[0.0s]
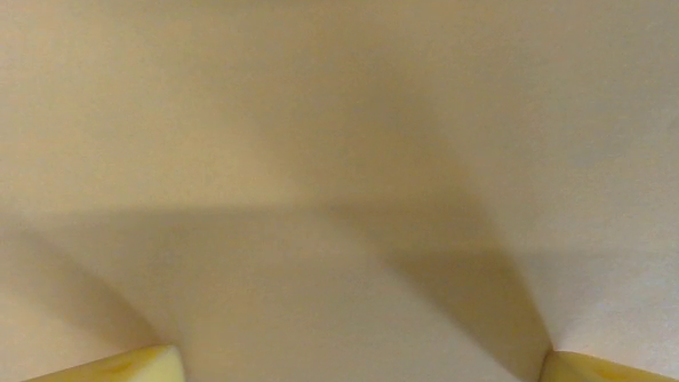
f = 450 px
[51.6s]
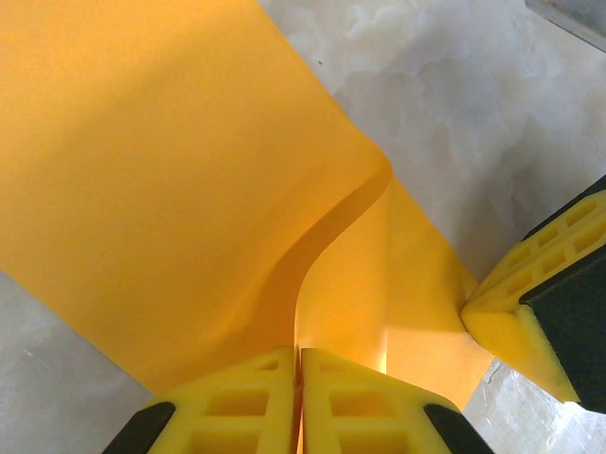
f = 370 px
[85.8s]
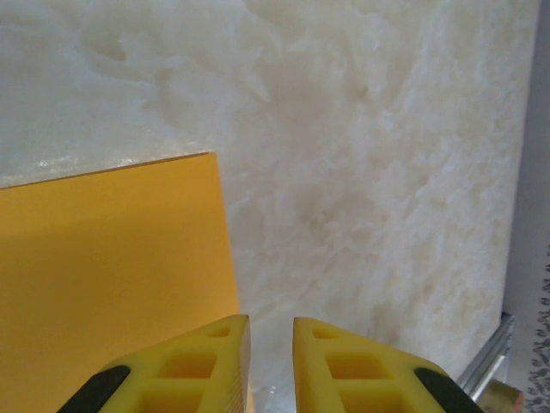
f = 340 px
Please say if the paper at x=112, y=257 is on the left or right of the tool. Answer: left
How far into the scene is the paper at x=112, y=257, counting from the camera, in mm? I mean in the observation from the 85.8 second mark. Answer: 129 millimeters
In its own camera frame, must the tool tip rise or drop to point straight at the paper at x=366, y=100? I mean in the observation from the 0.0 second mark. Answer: up
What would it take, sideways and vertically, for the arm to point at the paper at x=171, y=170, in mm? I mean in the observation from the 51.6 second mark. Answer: left 35 millimeters / up 42 millimeters
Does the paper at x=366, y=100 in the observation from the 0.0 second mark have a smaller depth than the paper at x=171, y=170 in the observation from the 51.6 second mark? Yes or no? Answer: yes
